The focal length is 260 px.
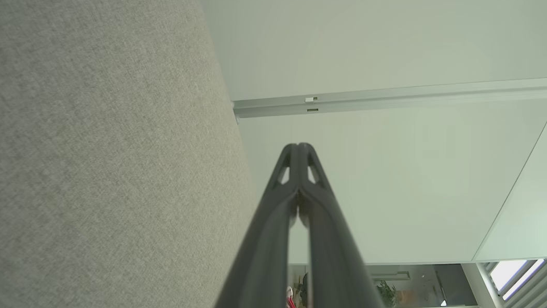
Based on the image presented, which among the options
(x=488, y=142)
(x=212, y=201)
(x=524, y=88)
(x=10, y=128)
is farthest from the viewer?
(x=488, y=142)

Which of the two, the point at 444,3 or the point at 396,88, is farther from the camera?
the point at 396,88

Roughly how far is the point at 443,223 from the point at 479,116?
1.735ft

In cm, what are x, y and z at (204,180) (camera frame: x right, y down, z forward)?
(-7.3, 2.8, 27.5)

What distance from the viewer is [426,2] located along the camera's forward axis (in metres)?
0.529

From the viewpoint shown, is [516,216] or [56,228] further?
[516,216]

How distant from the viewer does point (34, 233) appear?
11.9 cm

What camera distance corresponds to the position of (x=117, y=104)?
0.539 ft

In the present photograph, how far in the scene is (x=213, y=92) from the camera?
12.22 inches

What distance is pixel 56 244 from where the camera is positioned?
12.9 cm

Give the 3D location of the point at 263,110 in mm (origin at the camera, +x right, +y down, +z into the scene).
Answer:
(-30, -133, 773)

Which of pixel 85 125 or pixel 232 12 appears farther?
pixel 232 12

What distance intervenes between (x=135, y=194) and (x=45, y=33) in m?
0.106

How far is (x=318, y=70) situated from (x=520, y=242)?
48.28 inches

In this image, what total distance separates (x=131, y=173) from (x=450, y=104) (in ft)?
2.656

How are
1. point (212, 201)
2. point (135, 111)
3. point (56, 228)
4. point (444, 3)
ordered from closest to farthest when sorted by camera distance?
point (56, 228) < point (135, 111) < point (212, 201) < point (444, 3)

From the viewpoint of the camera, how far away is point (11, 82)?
10.8 cm

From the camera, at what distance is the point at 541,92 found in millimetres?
621

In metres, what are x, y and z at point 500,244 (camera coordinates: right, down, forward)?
(1.026, 0.416, 1.068)

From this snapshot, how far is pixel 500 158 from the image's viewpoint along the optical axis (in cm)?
78.3

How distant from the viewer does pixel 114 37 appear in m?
0.162

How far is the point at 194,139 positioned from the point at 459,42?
0.682 m

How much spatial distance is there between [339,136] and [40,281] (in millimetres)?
773
